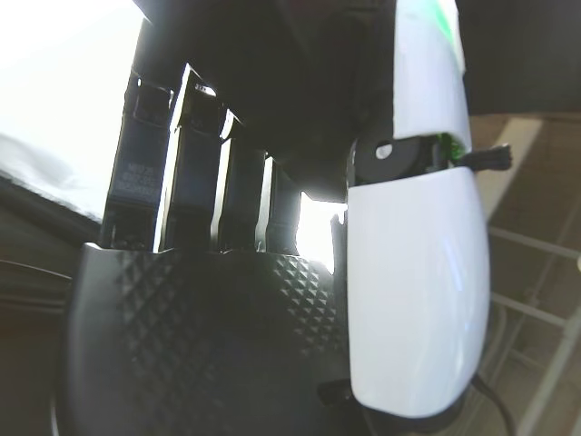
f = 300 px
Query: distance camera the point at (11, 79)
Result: The depth is 29.0 cm.
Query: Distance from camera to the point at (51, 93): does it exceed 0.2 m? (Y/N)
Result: Y
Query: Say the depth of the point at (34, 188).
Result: The depth is 35.3 cm.
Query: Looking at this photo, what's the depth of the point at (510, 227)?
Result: I'd estimate 224.0 cm.
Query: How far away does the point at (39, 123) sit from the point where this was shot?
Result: Estimated at 32.5 cm.
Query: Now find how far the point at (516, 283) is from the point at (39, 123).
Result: Just about 266.3 cm.
